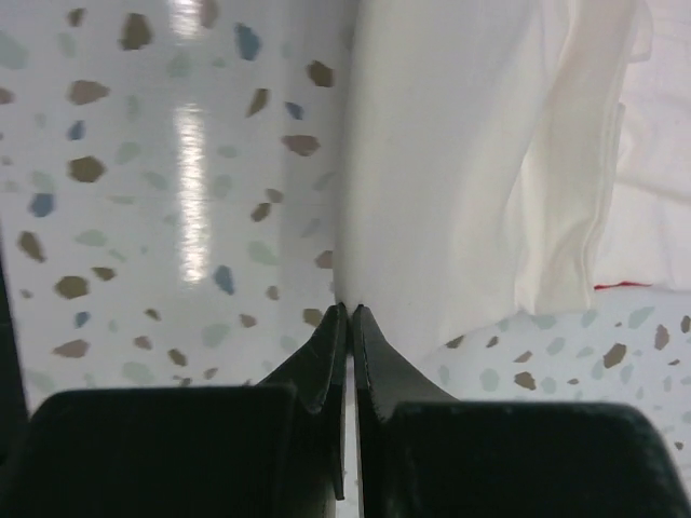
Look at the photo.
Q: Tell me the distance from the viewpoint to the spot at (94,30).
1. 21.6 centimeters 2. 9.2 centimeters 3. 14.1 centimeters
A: 1
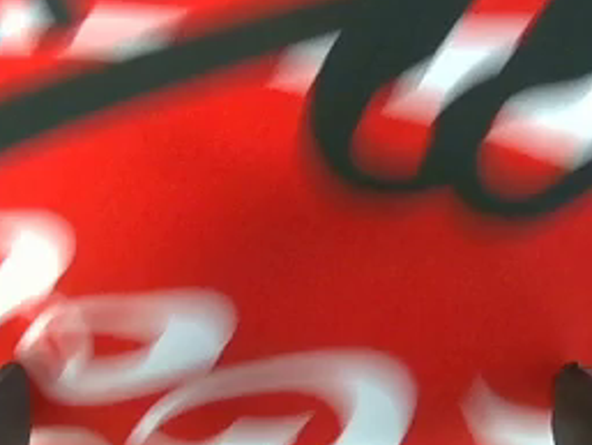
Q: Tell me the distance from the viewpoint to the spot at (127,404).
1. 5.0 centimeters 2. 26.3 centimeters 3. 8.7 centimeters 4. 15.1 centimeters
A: 4
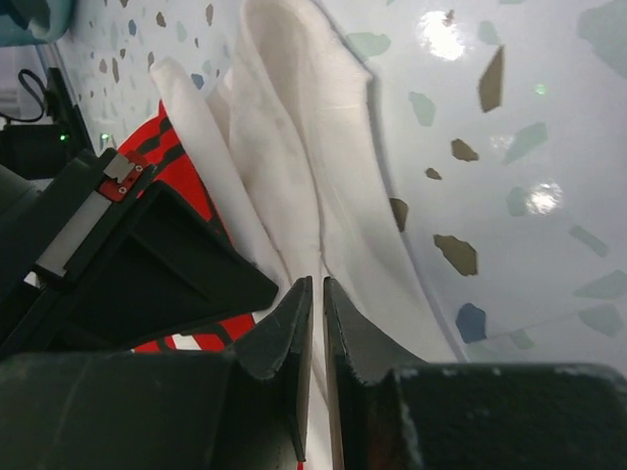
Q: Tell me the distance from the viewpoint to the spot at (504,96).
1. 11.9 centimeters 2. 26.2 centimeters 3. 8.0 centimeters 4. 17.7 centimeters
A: 1
